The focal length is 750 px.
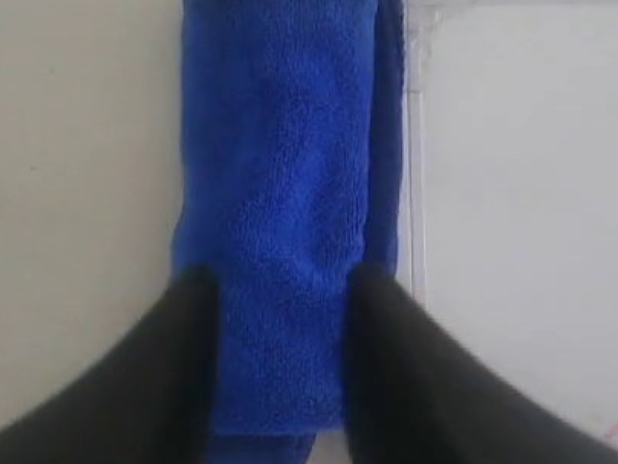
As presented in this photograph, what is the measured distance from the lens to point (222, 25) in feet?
0.738

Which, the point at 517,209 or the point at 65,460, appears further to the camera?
the point at 517,209

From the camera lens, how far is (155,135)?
26.5cm

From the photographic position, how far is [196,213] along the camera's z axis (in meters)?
0.228

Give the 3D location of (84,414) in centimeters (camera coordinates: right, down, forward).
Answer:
(-2.1, 1.7, 7.3)

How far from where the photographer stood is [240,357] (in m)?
0.223

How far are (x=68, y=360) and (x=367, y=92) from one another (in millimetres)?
137

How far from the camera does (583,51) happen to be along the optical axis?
0.874ft

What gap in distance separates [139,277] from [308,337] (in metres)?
0.071

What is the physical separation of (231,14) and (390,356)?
0.159 meters

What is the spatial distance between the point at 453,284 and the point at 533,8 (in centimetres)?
10.2

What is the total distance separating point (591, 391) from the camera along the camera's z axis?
26.6 cm

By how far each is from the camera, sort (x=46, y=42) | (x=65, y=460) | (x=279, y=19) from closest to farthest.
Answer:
(x=65, y=460)
(x=279, y=19)
(x=46, y=42)

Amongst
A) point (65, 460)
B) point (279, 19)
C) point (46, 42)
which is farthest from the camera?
point (46, 42)

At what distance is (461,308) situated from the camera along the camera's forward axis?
0.870 feet

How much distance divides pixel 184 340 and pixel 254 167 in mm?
137

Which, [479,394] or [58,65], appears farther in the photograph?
[58,65]

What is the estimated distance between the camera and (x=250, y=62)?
22.3cm

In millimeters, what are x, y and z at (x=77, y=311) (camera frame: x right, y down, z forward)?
(-81, 27, 264)

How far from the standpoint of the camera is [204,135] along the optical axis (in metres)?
0.229

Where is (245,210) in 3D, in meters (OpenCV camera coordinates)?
(-0.019, -0.006, 0.223)

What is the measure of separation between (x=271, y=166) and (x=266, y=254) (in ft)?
0.086
